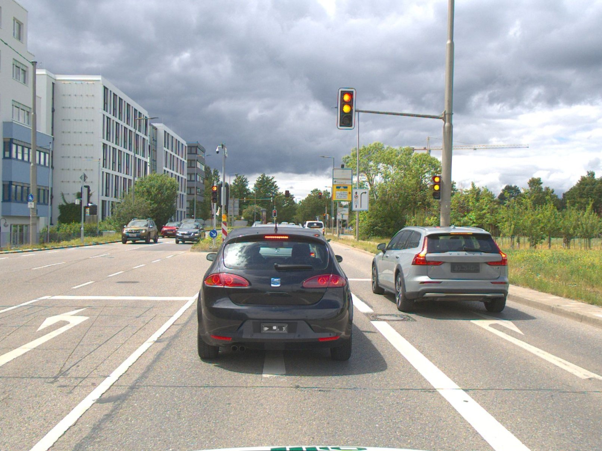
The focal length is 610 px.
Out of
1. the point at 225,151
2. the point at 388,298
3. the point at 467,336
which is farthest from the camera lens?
the point at 225,151

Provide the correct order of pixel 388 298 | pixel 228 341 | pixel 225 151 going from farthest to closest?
1. pixel 225 151
2. pixel 388 298
3. pixel 228 341

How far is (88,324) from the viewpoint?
8972 millimetres

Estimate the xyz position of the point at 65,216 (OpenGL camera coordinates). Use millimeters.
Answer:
(-29891, 1098, -76493)

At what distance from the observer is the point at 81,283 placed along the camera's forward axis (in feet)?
49.0

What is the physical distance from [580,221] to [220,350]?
56584 mm

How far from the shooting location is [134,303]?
11404mm

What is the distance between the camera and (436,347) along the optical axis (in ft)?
25.2

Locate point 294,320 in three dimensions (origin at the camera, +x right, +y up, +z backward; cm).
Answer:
(-7, -93, -624)

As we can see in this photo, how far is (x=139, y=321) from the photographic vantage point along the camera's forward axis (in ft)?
30.5

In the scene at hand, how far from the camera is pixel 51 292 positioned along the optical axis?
12.9 meters

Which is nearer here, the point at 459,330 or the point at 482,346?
the point at 482,346

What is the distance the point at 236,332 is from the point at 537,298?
302 inches

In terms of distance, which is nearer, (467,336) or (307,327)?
(307,327)

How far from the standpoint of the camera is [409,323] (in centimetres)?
944

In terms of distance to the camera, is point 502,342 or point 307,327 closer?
point 307,327

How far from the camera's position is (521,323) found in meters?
9.58

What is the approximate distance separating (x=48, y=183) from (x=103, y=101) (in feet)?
62.5

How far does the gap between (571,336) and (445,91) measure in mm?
15395

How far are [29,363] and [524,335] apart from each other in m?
6.37

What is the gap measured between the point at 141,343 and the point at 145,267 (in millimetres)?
12994

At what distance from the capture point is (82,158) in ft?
252

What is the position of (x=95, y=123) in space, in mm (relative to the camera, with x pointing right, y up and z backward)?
(-26249, 12448, -76851)
